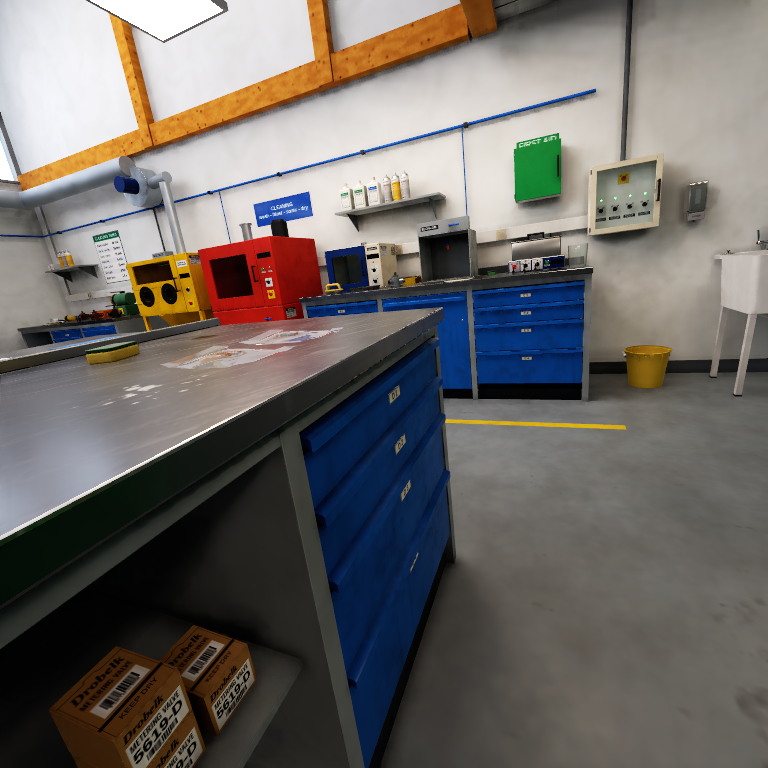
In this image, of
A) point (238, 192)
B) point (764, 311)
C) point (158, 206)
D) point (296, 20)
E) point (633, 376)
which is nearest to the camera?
point (764, 311)

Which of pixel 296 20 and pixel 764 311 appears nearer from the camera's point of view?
pixel 764 311

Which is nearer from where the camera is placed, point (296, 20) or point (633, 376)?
point (633, 376)

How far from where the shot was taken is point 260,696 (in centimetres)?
55.7

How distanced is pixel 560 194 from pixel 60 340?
5.685 meters

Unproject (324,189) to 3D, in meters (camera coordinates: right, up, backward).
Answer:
(-0.561, 1.833, -3.631)

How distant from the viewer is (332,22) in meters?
3.180

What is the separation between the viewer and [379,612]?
764 mm

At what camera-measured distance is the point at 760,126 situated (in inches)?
96.32

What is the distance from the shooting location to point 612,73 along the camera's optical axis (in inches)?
103.64

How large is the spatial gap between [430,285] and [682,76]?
6.820 feet

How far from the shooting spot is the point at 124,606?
0.755m

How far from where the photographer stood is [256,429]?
411 mm

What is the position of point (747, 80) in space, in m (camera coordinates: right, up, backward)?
(2.272, 1.897, -2.408)

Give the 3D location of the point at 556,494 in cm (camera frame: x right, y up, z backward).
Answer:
(75.7, -48.5, -169.1)

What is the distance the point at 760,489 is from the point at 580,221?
214.7 centimetres

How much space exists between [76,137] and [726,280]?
6637mm

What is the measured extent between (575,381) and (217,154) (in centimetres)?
402.7

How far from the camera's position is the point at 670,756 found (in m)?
0.791

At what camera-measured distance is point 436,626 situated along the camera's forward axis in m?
1.142

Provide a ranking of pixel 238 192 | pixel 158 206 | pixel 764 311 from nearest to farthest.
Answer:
pixel 764 311, pixel 238 192, pixel 158 206

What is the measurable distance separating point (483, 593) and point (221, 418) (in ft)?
3.834
